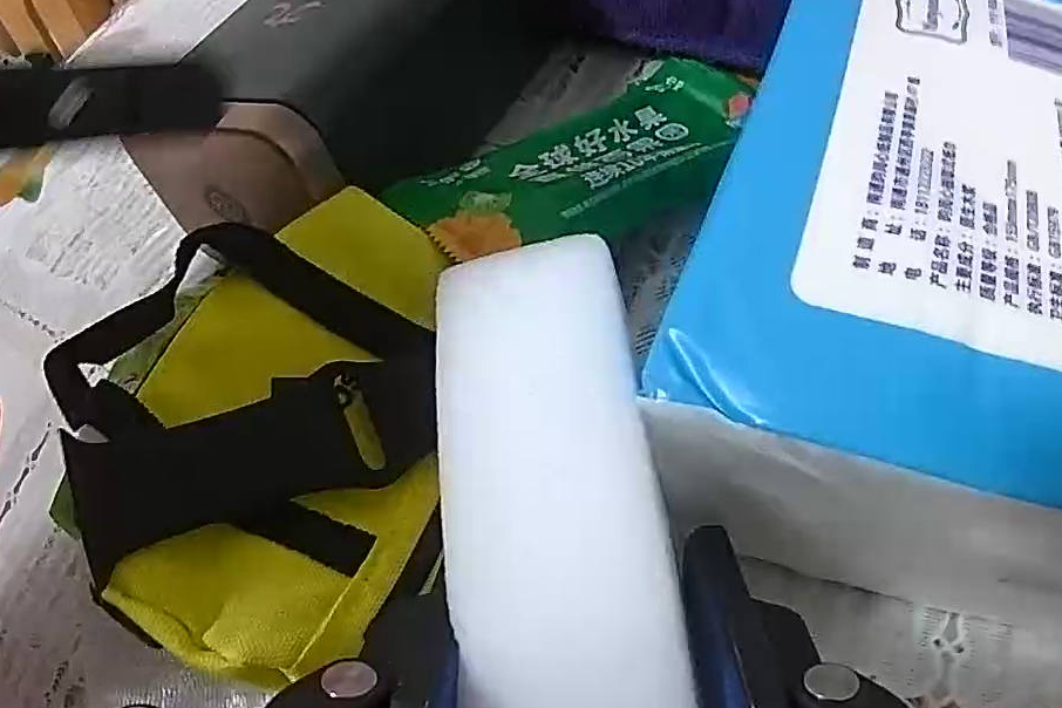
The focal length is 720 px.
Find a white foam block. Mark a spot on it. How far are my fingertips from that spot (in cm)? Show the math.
Where the fingertips would meet: at (596, 558), depth ~ 12.9 cm
White foam block: at (559, 549), depth ~ 8.9 cm
Ahead = object depth - fingertip depth = 8.9 - 12.9 = -4.0 cm
Right of the fingertips ~ -0.5 cm
Down from the fingertips ~ -1.3 cm
Straight-line distance = sqrt(ahead**2 + right**2 + down**2) = sqrt((-4.0)**2 + (-0.5)**2 + (-1.3)**2) = 4.2 cm
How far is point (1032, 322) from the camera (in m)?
0.090
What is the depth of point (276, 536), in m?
0.124
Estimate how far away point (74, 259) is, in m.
0.232
